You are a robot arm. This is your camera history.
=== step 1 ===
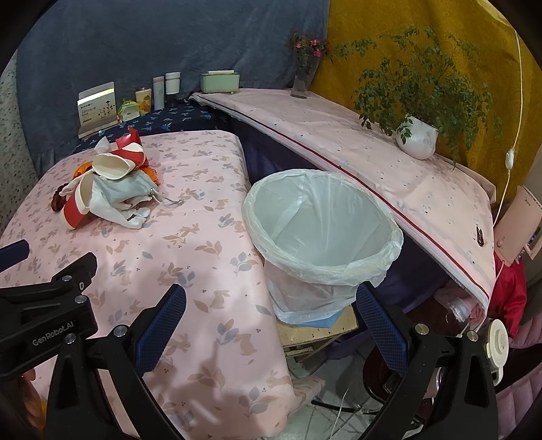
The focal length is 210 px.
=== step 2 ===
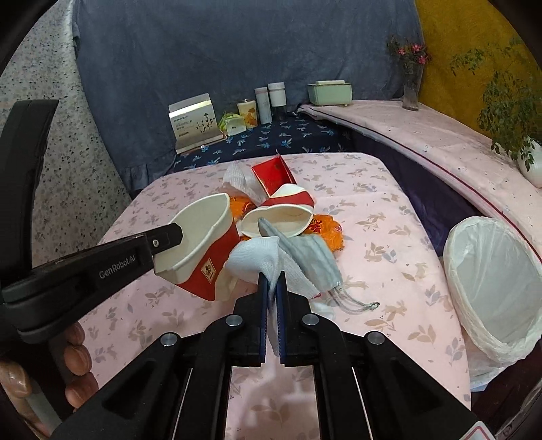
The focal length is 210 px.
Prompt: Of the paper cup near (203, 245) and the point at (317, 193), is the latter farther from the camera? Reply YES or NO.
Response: YES.

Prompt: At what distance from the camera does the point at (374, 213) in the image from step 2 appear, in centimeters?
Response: 30.6 centimeters.

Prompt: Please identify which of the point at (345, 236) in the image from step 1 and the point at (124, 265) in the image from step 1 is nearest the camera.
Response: The point at (124, 265) in the image from step 1.

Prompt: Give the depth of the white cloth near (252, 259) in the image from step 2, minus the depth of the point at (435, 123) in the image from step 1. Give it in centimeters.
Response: -40.7 centimeters.

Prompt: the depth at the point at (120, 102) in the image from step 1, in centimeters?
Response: 72.0 centimeters.

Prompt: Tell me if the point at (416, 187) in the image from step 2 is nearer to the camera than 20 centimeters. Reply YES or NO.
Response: NO.

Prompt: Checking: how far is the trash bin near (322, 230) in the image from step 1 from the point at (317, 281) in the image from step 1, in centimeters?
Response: 26.4 centimeters.

